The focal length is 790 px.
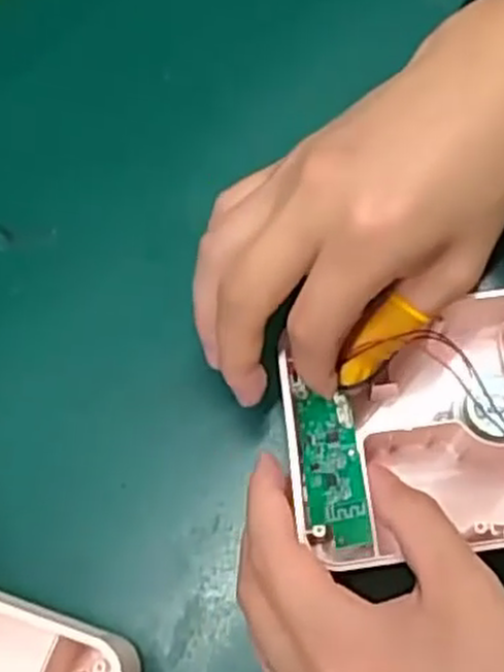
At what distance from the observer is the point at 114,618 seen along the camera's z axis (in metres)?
0.326

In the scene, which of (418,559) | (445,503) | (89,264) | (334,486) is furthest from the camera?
(89,264)

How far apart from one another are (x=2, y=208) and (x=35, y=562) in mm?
163

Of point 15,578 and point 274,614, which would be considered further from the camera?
point 15,578

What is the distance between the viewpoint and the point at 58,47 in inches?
16.59

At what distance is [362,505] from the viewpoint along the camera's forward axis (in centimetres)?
29.3

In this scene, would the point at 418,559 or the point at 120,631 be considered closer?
the point at 418,559

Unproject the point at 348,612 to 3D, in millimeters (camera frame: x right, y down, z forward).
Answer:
(31, 86, 251)

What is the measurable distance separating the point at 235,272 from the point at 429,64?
0.347 feet

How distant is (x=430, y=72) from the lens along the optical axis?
0.279 m

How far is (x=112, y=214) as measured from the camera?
1.290 feet

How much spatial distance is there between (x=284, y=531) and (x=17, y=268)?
0.614ft

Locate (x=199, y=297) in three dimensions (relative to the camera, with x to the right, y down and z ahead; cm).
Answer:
(-1.9, -1.5, 29.9)

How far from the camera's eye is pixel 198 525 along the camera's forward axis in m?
0.338

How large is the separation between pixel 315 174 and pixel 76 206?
0.544ft

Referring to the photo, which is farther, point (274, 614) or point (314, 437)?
point (314, 437)

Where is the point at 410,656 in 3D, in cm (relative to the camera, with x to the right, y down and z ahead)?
(4.8, 9.6, 24.0)

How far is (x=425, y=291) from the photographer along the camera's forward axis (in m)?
0.282

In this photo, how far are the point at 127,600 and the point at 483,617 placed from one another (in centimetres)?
14.5

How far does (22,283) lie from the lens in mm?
377

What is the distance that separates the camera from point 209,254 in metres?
0.292

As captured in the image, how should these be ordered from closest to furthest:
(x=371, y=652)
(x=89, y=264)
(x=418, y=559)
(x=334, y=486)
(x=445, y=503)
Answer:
1. (x=371, y=652)
2. (x=418, y=559)
3. (x=334, y=486)
4. (x=445, y=503)
5. (x=89, y=264)

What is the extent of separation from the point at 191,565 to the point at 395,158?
0.603 ft
